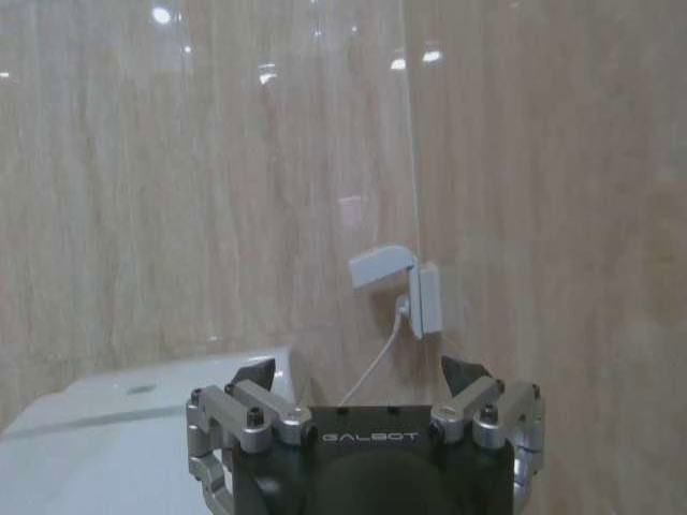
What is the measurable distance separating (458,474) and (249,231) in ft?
2.37

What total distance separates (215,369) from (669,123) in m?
0.58

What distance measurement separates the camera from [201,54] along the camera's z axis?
784 millimetres

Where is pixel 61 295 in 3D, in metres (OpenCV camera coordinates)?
(-0.647, 0.057, 0.788)

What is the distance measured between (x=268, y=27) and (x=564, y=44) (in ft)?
2.29

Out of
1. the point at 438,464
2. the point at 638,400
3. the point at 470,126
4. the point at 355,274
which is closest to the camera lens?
the point at 438,464

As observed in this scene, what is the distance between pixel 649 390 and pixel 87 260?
96.4 centimetres

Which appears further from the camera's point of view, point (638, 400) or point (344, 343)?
point (344, 343)

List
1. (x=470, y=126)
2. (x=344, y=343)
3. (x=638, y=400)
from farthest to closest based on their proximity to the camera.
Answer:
1. (x=344, y=343)
2. (x=470, y=126)
3. (x=638, y=400)

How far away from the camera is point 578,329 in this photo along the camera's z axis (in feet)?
0.80

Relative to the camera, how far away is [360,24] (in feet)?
2.56

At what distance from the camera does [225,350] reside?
30.90 inches

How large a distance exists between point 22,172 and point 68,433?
58.8 centimetres

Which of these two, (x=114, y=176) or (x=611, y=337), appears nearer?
(x=611, y=337)

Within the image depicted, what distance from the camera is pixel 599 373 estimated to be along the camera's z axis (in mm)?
225

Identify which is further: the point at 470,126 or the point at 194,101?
the point at 194,101

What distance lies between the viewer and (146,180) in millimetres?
782

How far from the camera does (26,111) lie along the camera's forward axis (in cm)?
79.4

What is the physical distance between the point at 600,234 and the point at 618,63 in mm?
74

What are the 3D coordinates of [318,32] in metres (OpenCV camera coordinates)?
(-0.060, -0.389, 0.782)

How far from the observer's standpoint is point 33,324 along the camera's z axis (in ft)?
2.59

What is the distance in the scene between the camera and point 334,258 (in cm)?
77.7

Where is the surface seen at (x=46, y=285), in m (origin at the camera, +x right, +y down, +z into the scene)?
(-0.681, 0.040, 0.788)
